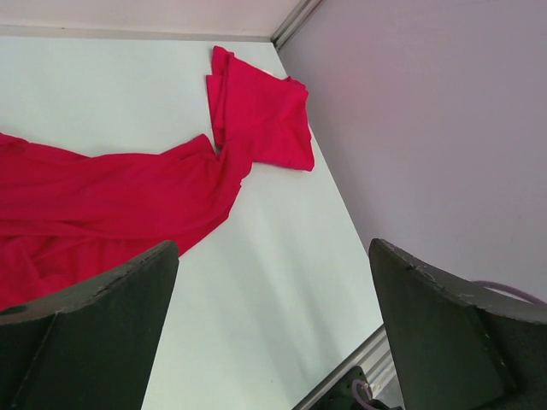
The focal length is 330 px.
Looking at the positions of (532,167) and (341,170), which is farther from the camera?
(341,170)

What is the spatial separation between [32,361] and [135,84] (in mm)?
594

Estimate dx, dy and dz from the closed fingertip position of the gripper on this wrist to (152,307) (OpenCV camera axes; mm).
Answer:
(-42, 18, -31)

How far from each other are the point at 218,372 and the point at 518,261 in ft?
1.801

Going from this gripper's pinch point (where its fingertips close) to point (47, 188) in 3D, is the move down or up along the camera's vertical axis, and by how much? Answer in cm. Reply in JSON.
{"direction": "up", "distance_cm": 4.3}

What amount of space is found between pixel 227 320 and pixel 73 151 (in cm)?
34.8

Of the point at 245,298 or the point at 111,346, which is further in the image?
the point at 245,298

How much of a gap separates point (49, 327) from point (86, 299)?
0.017 meters

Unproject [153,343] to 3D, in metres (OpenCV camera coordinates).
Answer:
(-0.044, 0.049, 0.120)

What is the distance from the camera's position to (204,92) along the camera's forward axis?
64.4cm

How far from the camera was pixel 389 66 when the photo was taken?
0.657 m

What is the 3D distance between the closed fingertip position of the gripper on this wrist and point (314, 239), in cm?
55.2

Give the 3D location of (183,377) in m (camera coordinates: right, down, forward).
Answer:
(-0.135, 0.245, 0.480)

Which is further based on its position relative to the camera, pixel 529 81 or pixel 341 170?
pixel 341 170

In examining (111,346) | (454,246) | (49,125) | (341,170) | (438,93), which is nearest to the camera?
(111,346)

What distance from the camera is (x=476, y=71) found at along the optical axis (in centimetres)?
55.2

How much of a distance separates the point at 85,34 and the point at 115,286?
61.4 cm

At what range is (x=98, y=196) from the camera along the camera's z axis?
1.516 feet

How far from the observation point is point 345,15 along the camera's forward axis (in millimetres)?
694

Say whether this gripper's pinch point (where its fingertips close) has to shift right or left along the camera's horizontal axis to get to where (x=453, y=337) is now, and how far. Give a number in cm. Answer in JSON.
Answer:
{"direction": "right", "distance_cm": 4.5}

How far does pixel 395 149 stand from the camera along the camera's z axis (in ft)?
2.299

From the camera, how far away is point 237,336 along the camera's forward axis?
0.542 metres

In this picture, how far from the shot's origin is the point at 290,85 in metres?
0.743

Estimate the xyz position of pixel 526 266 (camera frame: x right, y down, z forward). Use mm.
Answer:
(440, 103, 580)

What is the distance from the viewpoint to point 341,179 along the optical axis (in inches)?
32.64

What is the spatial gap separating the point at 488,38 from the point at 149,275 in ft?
2.076

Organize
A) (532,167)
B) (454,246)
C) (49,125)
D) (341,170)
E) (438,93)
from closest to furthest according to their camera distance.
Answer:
1. (49,125)
2. (532,167)
3. (438,93)
4. (454,246)
5. (341,170)
